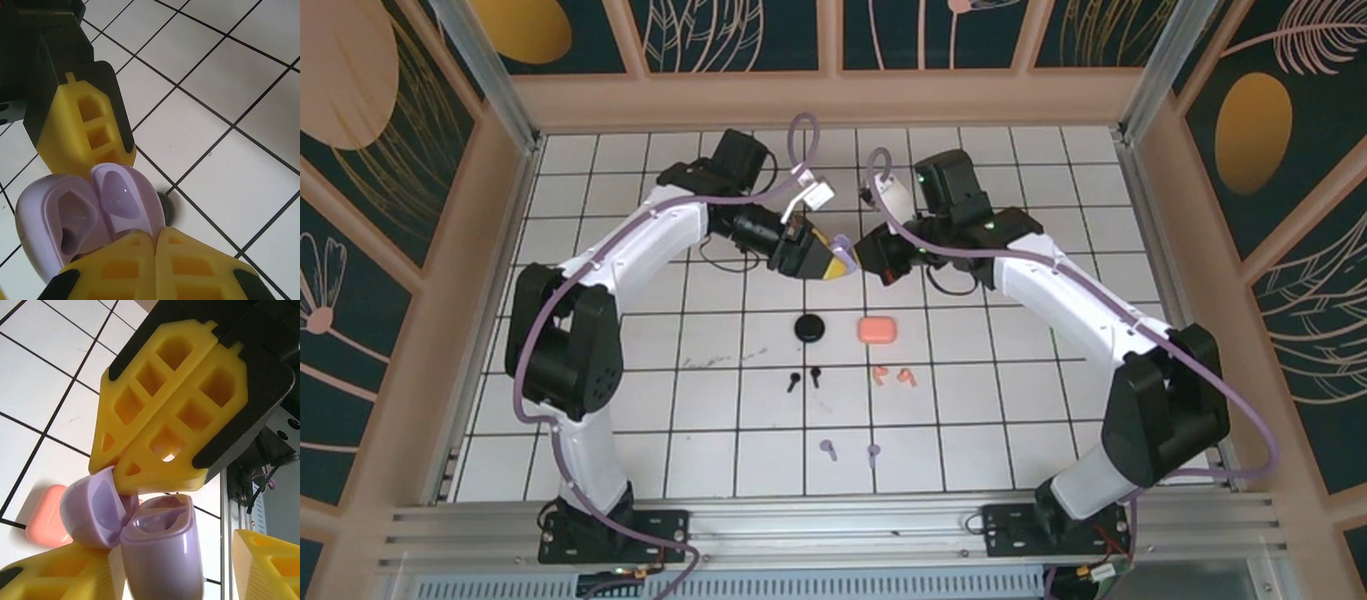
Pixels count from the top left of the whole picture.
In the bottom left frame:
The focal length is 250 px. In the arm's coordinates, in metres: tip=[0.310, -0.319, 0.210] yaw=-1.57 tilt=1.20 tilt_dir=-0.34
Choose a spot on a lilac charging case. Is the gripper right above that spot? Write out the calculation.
Lilac charging case: pixel (162, 550)
Spot straight below the gripper: (32, 587)
Gap right in the picture ≈ -0.024 m (as if seen from straight overhead; perspective puts the point's pixel right of the landing spot)
Gap up in the picture ≈ -0.011 m (as if seen from straight overhead; perspective puts the point's pixel above the landing spot)
Picture right, in the arm's axes = (cos(yaw), sin(yaw)) = (cos(-1.57), sin(-1.57)) = (0.001, -1.000)
Picture up, in the arm's axes = (-sin(yaw), cos(yaw)) = (1.000, 0.001)
Move = gap right × picture right + gap up × picture up = -0.024 × (0.001, -1.000) + (-0.011) × (1.000, 0.001) = (-0.011, 0.024) m
Goal = tip + move = (0.310, -0.319) + (-0.011, 0.024) = (0.299, -0.295) m
Length of the move = √((-0.011)² + 0.024²) = 0.026 m
Lined up (within 0.02 m)? 0.026 ≥ 0.02, so no
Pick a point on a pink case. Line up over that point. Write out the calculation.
Pink case: pixel (42, 514)
Spot straight below the gripper: (32, 587)
Gap right in the picture ≈ -0.015 m (as if seen from straight overhead; perspective puts the point's pixel right of the landing spot)
Gap up in the picture ≈ 0.056 m
Picture right, in the arm's axes = (cos(yaw), sin(yaw)) = (cos(-1.57), sin(-1.57)) = (0.001, -1.000)
Picture up, in the arm's axes = (-sin(yaw), cos(yaw)) = (1.000, 0.001)
Move = gap right × picture right + gap up × picture up = -0.015 × (0.001, -1.000) + 0.056 × (1.000, 0.001) = (0.056, 0.015) m
Goal = tip + move = (0.310, -0.319) + (0.056, 0.015) = (0.366, -0.304) m
Length of the move = √(0.056² + 0.015²) = 0.058 m
Lined up before moving (within 0.02 m)? 0.058 ≥ 0.02, so no
